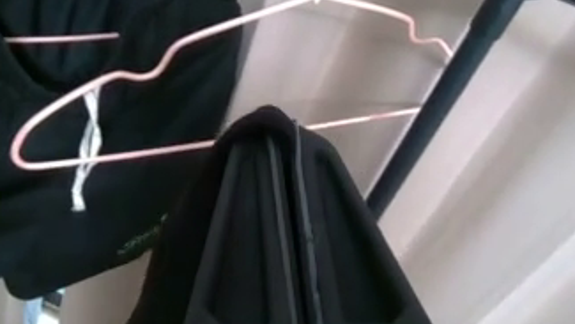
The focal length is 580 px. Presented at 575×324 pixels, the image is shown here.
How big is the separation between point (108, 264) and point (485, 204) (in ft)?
1.644

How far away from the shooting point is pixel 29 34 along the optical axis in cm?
49.4

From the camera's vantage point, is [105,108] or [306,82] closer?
[105,108]

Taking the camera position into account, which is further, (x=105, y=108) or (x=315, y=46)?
(x=315, y=46)

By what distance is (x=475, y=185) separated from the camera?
76.7cm

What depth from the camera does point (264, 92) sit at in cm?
69.4

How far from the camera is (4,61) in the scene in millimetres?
446

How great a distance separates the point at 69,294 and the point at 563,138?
788 mm

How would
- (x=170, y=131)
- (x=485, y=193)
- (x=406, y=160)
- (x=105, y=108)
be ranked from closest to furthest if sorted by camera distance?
(x=406, y=160)
(x=105, y=108)
(x=170, y=131)
(x=485, y=193)

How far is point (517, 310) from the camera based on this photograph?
0.789m

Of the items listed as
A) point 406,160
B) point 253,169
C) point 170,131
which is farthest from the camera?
point 170,131

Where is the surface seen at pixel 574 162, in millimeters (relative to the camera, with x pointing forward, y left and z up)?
(670, -318, -1)

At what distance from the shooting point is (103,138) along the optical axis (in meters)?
0.591

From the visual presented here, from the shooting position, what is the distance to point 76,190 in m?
0.599

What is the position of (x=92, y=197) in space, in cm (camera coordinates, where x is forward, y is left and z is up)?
(63.4, 21.8, -4.0)

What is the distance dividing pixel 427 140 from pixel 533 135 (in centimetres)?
29.8

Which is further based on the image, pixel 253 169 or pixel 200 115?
pixel 200 115

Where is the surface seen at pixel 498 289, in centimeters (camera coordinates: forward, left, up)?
(76.8, -27.1, -16.5)

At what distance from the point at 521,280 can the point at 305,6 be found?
1.419 ft

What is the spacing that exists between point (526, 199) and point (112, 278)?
0.656 metres

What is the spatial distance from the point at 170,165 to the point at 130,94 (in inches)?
5.31

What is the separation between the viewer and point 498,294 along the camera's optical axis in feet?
2.525

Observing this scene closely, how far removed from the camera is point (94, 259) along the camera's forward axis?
0.730m
